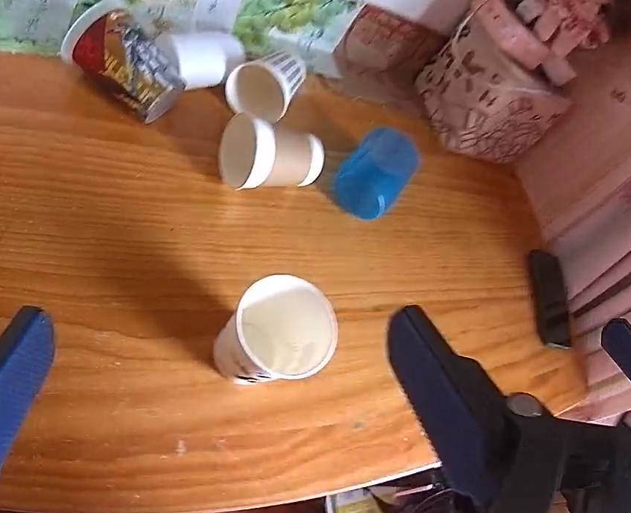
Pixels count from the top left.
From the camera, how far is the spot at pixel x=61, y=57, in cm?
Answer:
about 39.9 centimeters
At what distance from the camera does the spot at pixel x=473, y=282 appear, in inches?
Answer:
about 21.7 inches
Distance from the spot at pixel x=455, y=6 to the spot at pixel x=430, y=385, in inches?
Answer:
about 25.4 inches
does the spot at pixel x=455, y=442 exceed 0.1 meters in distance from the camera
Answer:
no
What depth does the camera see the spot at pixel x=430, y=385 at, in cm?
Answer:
about 9.8 centimeters
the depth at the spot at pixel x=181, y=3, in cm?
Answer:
about 48.9 centimeters
